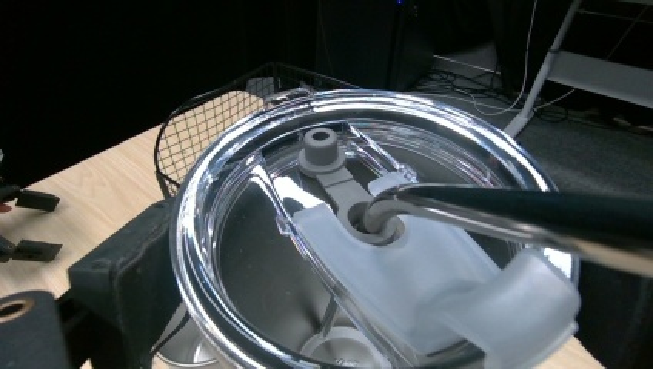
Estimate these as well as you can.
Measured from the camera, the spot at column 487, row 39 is 2.0 m away.
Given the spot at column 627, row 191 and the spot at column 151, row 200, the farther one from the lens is the spot at column 627, row 191.
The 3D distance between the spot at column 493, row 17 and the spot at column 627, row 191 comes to 1.1 m.
